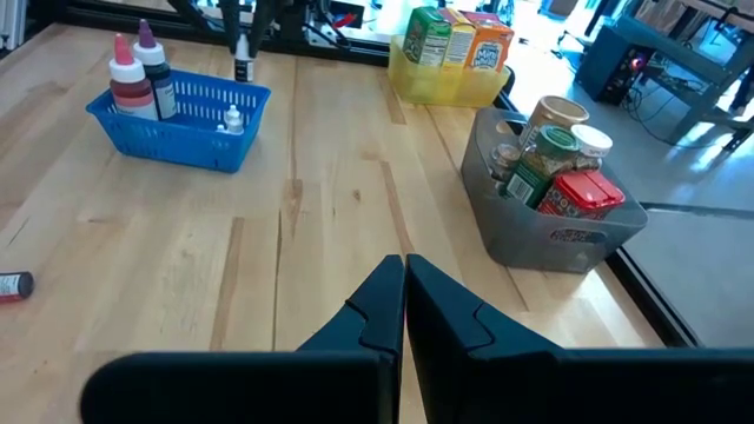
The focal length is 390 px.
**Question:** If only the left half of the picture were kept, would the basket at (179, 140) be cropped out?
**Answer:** No.

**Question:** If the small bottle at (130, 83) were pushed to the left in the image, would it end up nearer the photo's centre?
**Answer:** No.

